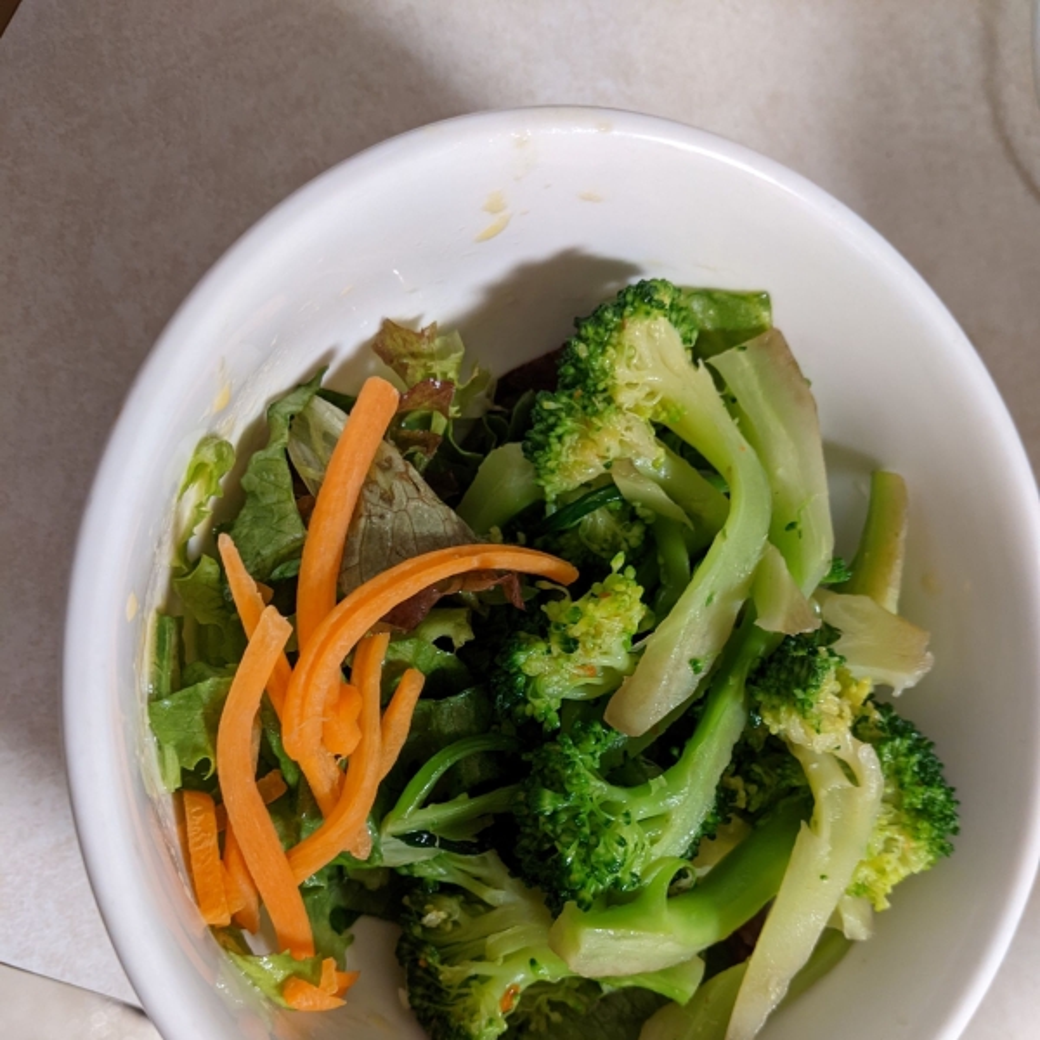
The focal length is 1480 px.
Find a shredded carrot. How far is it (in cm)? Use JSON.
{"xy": [248, 794], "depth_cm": 22.1}
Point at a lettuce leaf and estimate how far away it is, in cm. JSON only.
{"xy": [273, 493], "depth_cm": 23.1}
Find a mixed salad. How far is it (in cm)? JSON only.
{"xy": [545, 682], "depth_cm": 23.3}
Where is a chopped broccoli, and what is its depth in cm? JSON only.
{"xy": [619, 425], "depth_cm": 23.7}
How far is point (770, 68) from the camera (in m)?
0.293
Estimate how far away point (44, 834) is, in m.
0.257
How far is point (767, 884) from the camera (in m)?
0.246
